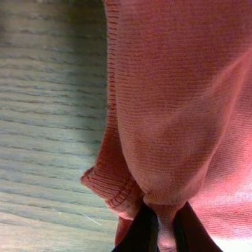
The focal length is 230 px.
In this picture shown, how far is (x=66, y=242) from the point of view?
0.124 meters

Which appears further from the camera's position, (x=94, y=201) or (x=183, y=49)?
(x=94, y=201)

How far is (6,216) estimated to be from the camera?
0.123m

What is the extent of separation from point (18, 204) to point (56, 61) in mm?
75

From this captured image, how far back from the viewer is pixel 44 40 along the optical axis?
7.7 centimetres

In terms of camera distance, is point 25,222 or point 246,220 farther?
point 25,222

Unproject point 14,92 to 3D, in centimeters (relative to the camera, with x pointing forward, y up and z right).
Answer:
(8.9, 1.2, -3.9)

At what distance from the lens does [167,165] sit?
8.0 centimetres

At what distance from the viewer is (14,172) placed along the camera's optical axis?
0.108 meters

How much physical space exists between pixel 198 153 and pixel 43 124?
0.059 m

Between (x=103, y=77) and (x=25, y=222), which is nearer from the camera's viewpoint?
(x=103, y=77)

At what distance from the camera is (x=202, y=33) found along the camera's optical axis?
61 millimetres

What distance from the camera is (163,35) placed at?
64 millimetres

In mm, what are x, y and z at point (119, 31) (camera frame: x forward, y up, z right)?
(67, 27, -2)

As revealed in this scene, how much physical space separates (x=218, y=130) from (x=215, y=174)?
1.9cm

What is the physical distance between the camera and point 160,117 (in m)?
0.075

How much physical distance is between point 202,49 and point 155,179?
0.154 ft
